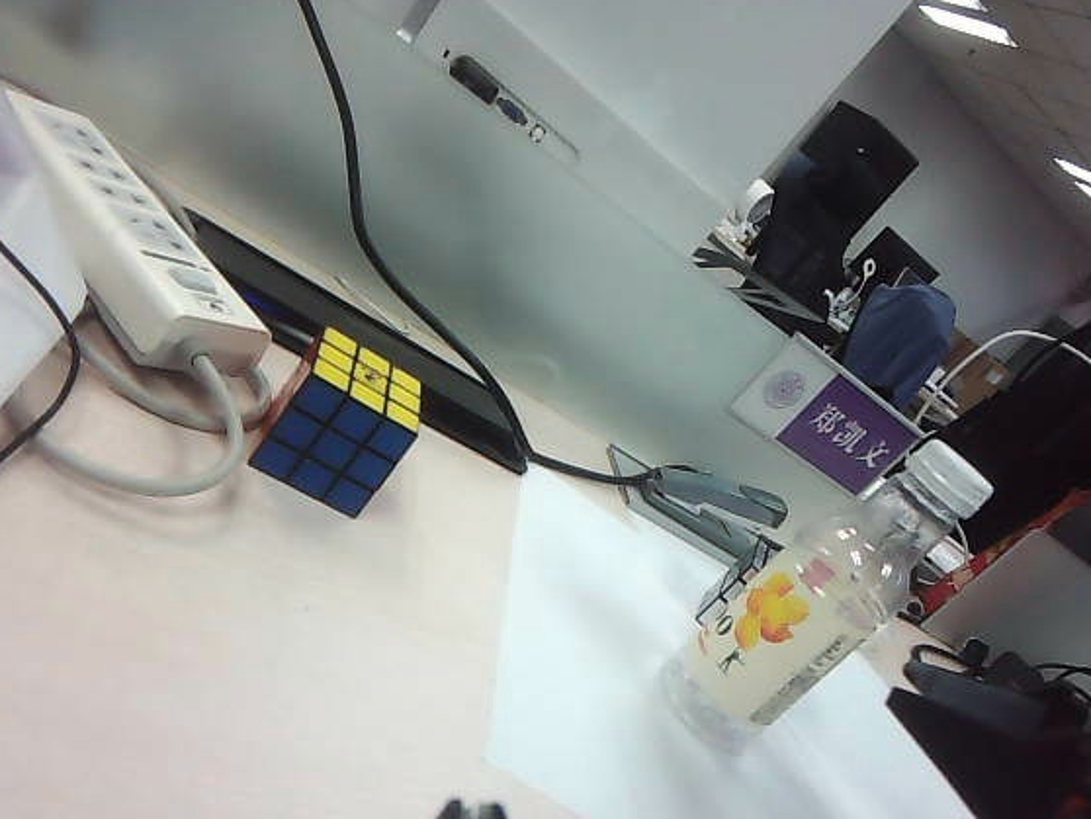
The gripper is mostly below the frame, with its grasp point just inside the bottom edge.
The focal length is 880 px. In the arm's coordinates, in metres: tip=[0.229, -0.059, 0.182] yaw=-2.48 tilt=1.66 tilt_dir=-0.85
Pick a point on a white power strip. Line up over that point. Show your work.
White power strip: at (124, 225)
Where the gripper would land: below the picture
Gap right in the picture ≈ -0.172 m
Gap up in the picture ≈ 0.358 m
Picture right, in the arm's axes = (cos(yaw), sin(yaw)) = (cos(-2.48), sin(-2.48)) = (-0.789, -0.614)
Picture up, in the arm's axes = (-sin(yaw), cos(yaw)) = (0.614, -0.789)
Move = gap right × picture right + gap up × picture up = -0.172 × (-0.789, -0.614) + 0.358 × (0.614, -0.789) = (0.356, -0.177) m
Goal = tip + move = (0.229, -0.059) + (0.356, -0.177) = (0.585, -0.236) m
Distance to move = √(0.356² + (-0.177)²) = 0.398 m
Lined up before the move (within 0.02 m)? 0.398 ≥ 0.02, so no
